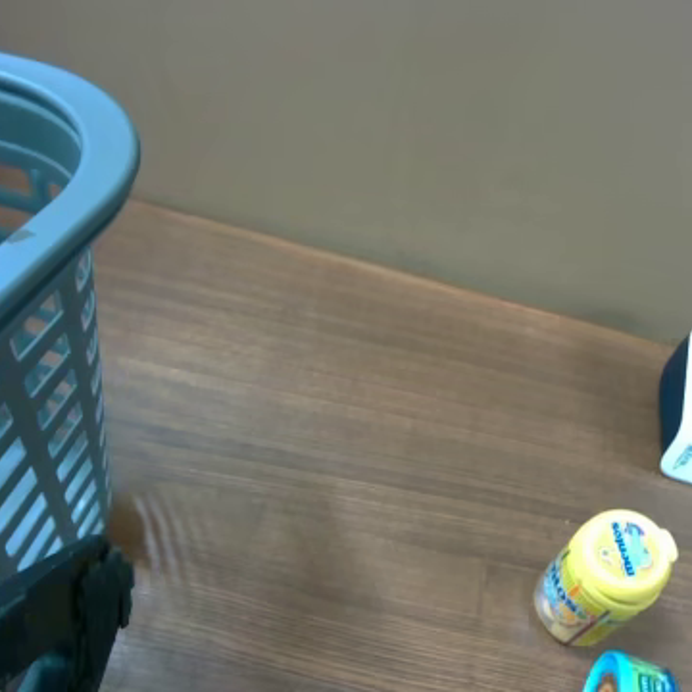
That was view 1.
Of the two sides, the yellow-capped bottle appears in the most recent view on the right.
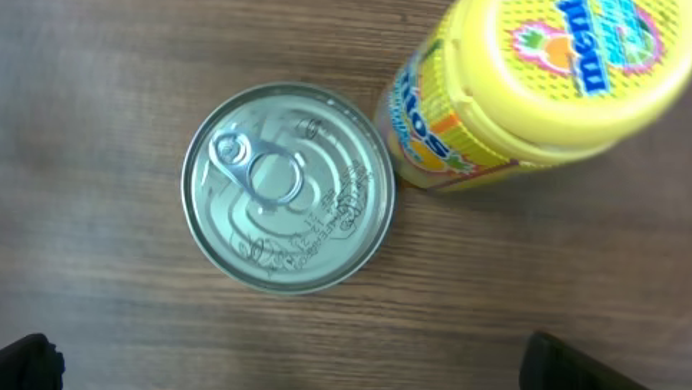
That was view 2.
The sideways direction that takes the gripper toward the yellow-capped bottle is right.
